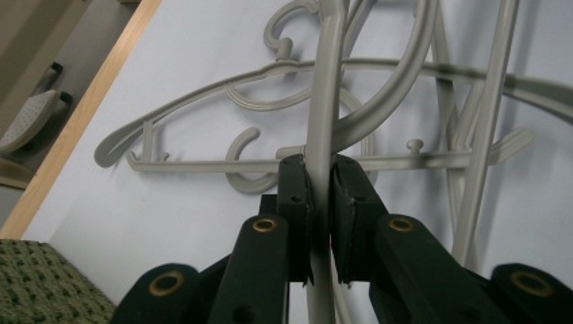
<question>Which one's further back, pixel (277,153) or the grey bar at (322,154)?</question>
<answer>pixel (277,153)</answer>
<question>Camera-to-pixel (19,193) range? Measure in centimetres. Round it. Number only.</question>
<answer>116</answer>
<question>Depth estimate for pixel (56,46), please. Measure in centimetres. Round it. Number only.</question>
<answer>117</answer>
